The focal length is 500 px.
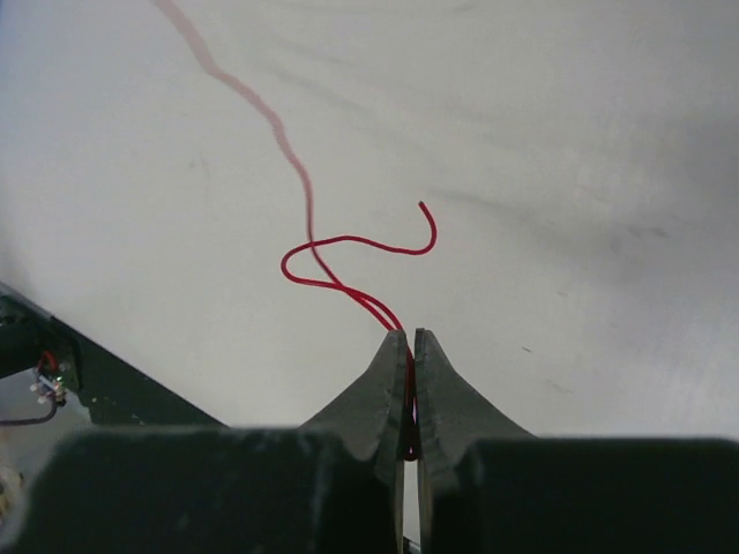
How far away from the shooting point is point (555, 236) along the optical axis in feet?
0.78

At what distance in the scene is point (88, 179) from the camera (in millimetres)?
501

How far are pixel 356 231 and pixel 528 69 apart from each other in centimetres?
13.9

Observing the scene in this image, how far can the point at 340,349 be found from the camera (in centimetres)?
35.2

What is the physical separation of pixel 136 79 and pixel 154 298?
0.631 feet

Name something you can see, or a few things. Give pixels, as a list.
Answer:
- looped cable [344,286]

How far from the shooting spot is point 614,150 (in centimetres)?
21.2

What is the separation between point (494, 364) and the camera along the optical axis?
27.8 centimetres

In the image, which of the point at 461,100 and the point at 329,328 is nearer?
the point at 461,100

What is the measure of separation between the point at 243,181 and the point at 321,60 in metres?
0.11

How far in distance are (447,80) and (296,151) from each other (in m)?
0.12

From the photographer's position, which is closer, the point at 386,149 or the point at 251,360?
the point at 386,149

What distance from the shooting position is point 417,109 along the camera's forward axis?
26.8cm

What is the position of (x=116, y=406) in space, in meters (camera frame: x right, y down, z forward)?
(-0.294, 0.152, 0.607)

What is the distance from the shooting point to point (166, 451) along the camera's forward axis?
0.03m

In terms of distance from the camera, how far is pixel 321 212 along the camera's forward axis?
32.9cm

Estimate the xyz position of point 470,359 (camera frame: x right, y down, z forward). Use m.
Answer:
(0.060, 0.048, 0.288)

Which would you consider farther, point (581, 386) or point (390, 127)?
point (390, 127)
